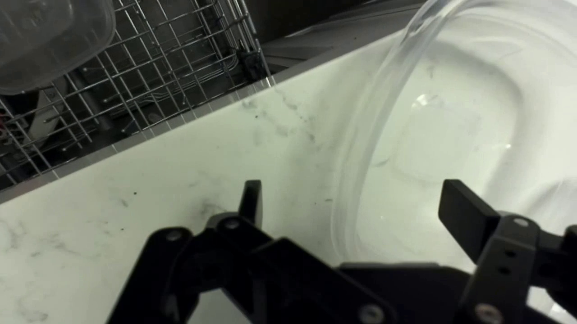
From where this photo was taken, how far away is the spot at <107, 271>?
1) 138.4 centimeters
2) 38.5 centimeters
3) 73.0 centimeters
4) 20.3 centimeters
4
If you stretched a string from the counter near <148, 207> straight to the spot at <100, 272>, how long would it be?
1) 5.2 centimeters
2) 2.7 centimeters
1
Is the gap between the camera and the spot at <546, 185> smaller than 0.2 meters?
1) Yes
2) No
2
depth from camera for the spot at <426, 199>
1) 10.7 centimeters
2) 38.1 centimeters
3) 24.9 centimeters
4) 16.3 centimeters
3
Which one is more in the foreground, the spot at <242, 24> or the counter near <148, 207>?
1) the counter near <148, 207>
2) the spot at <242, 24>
1
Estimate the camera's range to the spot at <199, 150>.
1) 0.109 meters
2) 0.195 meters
2
